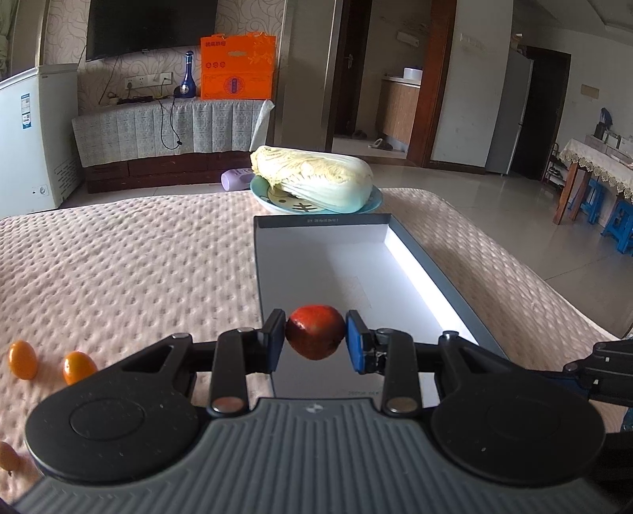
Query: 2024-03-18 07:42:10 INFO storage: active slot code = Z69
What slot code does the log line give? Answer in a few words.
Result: Z69
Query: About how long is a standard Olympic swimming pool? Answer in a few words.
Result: 50 metres
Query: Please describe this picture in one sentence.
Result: A black gripper holds a round reddish fruit above a shallow open box on a quilted surface, with a napa cabbage in a bowl behind it and a home interior in the background.
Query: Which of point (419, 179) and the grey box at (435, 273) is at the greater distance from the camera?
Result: point (419, 179)
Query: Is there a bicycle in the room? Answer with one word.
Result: No
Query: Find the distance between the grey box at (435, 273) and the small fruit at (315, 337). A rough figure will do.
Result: 190 mm
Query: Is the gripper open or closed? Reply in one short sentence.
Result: The gripper is closed around a round reddish fruit.
